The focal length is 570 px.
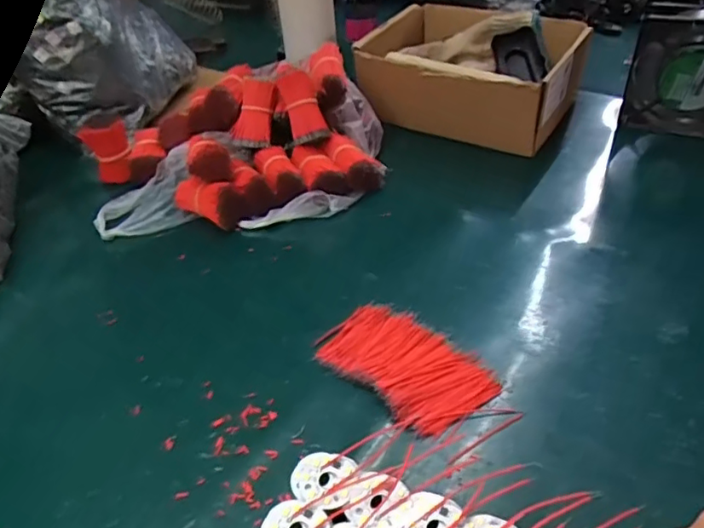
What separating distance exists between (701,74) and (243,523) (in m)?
0.562

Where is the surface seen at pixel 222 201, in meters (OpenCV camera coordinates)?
(-0.116, -0.056, 0.512)

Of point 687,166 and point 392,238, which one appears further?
point 687,166

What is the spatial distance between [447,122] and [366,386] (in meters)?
0.343

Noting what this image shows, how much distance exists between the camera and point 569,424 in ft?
1.152

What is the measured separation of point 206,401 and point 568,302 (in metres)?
0.271

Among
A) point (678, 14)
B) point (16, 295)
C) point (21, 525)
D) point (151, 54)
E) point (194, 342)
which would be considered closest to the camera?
point (21, 525)

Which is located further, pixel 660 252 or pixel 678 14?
pixel 678 14

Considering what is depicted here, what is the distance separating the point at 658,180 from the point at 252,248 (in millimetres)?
413

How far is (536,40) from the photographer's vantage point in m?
0.652

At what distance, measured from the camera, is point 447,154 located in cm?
61.5

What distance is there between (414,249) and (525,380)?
0.165 meters

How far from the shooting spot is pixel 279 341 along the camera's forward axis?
42.4cm

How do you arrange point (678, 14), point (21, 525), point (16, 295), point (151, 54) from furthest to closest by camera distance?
point (151, 54), point (678, 14), point (16, 295), point (21, 525)

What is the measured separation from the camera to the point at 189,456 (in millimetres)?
351

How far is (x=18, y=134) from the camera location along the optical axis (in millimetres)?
552

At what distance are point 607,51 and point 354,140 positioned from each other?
16.58 inches

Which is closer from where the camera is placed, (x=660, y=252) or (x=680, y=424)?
(x=680, y=424)

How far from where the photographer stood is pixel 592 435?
1.133 ft

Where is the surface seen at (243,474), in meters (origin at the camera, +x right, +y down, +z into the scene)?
(-0.064, 0.124, 0.339)

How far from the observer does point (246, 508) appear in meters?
0.322

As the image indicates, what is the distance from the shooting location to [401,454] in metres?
0.343

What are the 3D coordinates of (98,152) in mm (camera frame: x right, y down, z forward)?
(-255, -112, 577)
